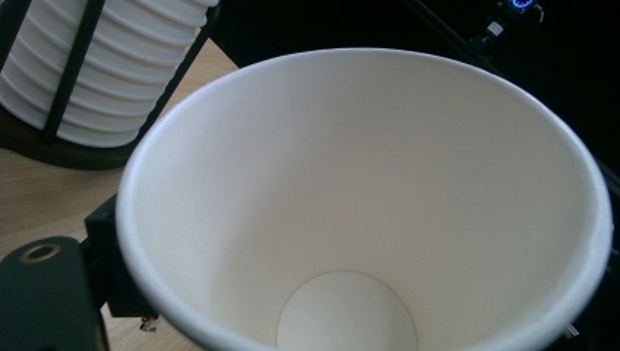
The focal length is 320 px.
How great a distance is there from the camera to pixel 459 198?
9.7 centimetres

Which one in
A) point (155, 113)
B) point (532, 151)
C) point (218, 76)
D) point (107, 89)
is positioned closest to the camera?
point (532, 151)

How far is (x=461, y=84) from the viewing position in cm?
9.1

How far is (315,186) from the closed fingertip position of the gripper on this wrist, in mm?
10

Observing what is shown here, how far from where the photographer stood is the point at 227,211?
0.099 metres

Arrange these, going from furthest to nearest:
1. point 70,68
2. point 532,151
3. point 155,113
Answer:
1. point 155,113
2. point 70,68
3. point 532,151

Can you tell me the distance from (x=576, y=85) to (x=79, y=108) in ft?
4.089

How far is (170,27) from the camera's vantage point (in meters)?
0.182

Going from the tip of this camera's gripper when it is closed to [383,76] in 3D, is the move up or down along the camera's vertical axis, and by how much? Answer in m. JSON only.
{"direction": "up", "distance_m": 0.033}

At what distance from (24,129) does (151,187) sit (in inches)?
6.86

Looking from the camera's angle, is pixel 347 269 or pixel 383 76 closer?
pixel 383 76

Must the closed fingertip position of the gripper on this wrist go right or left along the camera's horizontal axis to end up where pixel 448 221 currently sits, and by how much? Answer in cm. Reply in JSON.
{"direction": "right", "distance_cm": 3.5}

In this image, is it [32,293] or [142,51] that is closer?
[32,293]

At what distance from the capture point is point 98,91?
18.4 centimetres

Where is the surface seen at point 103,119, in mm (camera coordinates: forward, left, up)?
(198, 130, 36)

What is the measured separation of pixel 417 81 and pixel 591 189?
0.053 m

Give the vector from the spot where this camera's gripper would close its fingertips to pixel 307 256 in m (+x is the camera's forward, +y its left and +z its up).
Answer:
(0.019, 0.011, -0.031)

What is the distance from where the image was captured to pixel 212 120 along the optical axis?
0.089 metres

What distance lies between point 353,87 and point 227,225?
60 millimetres

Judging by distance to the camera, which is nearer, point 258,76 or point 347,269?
point 258,76

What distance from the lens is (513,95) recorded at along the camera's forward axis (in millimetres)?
83

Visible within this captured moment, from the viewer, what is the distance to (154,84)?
207mm

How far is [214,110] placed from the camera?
0.089 m

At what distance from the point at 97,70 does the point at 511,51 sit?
120.4 cm

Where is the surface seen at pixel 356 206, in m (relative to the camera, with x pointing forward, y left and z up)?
(0.123, -0.018, -0.012)

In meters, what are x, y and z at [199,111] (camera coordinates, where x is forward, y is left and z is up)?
(0.085, 0.030, 0.017)

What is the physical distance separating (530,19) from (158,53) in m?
1.195
